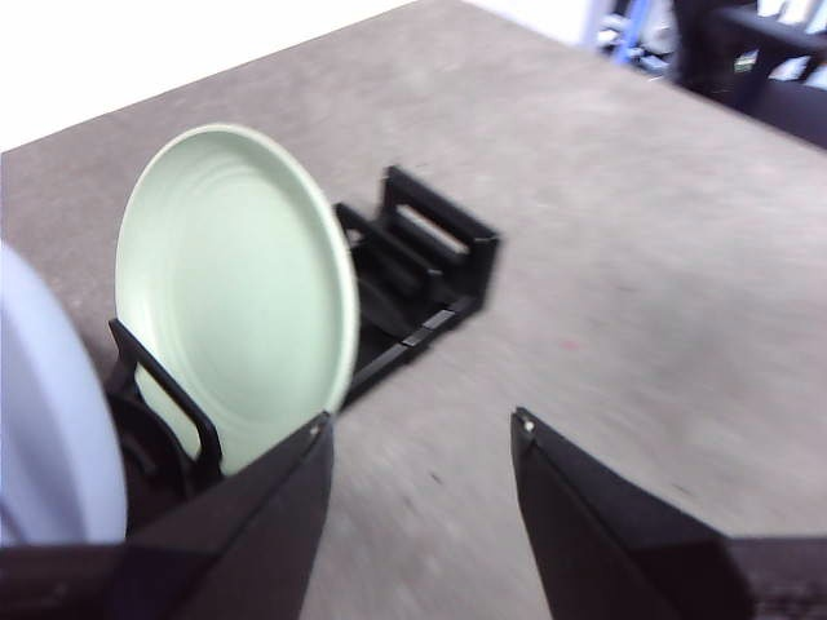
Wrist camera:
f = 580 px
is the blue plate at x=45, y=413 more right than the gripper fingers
no
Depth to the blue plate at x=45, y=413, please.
209 mm from the camera.
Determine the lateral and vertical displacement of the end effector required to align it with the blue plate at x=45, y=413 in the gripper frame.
The gripper should go 134 mm left and 36 mm down.
